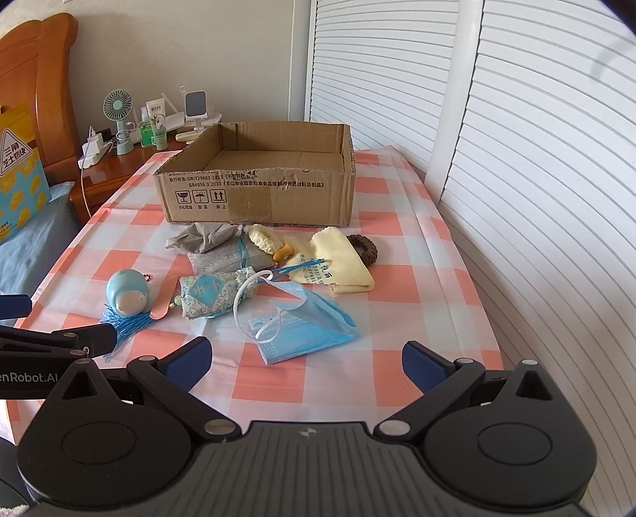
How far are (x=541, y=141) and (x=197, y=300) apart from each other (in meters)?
0.45

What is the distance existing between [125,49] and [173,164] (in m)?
0.81

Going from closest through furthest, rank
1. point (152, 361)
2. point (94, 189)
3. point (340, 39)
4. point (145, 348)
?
point (152, 361), point (145, 348), point (94, 189), point (340, 39)

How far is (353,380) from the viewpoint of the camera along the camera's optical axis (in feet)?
0.75

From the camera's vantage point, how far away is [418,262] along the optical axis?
334 millimetres

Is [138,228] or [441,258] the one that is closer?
[441,258]

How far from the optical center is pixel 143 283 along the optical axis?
10.33 inches

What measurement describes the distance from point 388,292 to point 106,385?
27.5 cm

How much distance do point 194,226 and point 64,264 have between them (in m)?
0.21

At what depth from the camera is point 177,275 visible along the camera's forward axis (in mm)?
314

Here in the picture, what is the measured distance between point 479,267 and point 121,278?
1.647ft

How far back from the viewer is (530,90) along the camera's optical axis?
0.25m

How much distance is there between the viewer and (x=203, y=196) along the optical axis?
1.146 feet

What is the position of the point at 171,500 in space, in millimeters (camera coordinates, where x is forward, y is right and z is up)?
(34, -22, -37)

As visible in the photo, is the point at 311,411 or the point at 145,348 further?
the point at 145,348

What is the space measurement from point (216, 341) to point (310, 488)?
230 mm

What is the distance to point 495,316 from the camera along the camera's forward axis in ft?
1.37

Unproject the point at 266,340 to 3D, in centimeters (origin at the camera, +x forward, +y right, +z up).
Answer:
(25.1, -3.7, -5.9)

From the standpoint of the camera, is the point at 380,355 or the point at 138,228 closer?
the point at 380,355

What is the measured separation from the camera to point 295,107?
1.05 meters

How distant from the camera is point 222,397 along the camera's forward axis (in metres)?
0.21

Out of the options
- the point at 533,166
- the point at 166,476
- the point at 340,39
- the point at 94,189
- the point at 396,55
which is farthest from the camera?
the point at 340,39

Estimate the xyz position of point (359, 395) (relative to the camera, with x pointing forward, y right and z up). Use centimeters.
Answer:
(21.7, 4.0, -9.6)
